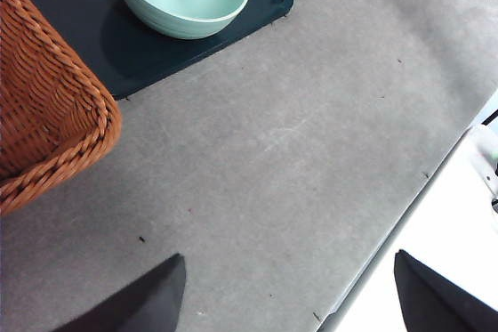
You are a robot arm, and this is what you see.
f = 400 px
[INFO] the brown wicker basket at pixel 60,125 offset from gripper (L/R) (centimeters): 16.8 left
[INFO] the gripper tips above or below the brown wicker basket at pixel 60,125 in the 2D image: below
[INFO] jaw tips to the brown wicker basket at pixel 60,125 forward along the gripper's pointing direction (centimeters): 18.0
